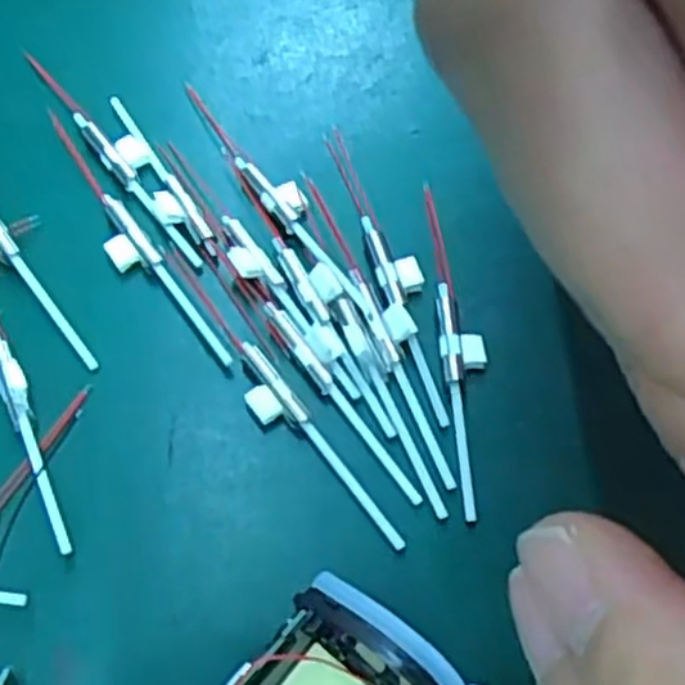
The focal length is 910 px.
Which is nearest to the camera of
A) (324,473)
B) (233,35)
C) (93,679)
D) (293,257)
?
(93,679)

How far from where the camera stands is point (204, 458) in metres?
0.206

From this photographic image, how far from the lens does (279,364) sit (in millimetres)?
215

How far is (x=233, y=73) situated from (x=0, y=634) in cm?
16.5

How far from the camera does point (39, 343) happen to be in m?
0.215

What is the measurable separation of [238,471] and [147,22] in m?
0.152

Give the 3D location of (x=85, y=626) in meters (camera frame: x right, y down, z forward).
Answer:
(-0.054, 0.059, 0.186)

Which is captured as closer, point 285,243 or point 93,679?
point 93,679

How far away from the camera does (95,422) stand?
20.7 centimetres

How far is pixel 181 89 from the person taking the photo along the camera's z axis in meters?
0.258

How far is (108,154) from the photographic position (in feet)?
0.789

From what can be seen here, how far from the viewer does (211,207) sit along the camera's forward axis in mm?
235

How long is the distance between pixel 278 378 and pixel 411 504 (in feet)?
0.139

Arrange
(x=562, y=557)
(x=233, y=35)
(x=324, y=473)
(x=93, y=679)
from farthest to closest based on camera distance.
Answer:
(x=233, y=35)
(x=324, y=473)
(x=93, y=679)
(x=562, y=557)

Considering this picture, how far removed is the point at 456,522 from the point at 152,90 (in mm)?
150

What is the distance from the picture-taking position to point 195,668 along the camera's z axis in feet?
0.606

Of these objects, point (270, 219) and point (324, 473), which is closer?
point (324, 473)

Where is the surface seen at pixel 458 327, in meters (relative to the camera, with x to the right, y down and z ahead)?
(0.028, -0.004, 0.220)

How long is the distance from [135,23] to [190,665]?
0.194 metres

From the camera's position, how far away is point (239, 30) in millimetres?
273

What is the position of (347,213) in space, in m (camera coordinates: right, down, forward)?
(0.001, -0.033, 0.236)

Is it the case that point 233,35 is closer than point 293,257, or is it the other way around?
point 293,257

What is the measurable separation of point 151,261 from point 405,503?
0.087 metres
